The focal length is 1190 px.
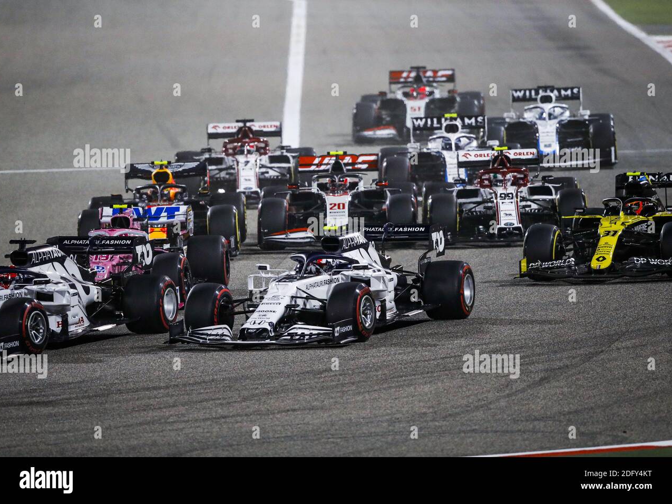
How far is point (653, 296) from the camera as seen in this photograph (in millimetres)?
19126

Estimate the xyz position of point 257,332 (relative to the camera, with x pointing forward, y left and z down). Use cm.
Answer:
(1597, 105, 107)

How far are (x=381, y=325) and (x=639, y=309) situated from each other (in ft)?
13.3

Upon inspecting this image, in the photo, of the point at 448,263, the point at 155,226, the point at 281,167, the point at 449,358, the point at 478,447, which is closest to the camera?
the point at 478,447

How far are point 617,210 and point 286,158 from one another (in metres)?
13.6

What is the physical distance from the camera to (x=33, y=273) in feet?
56.3

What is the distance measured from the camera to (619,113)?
4628 centimetres

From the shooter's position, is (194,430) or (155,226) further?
(155,226)

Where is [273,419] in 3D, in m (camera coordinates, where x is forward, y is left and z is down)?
(12.74, 0.67, 1.79)

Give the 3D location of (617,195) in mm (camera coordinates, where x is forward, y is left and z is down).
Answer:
(25454, -6009, -1207)

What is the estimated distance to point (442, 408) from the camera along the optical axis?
13.0 m

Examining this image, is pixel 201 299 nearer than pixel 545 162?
Yes

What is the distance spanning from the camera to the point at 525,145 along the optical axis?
37439mm

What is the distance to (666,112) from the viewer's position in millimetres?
46534

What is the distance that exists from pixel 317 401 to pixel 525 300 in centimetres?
717

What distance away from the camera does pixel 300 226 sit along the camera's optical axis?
2667 centimetres

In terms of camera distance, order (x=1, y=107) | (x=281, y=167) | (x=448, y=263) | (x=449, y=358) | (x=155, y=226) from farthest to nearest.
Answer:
(x=1, y=107) → (x=281, y=167) → (x=155, y=226) → (x=448, y=263) → (x=449, y=358)

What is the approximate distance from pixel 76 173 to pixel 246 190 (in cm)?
1056

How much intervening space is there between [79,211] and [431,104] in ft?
44.8

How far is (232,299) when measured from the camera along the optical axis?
17.2 meters

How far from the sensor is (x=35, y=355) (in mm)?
16187

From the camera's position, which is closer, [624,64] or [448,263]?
[448,263]
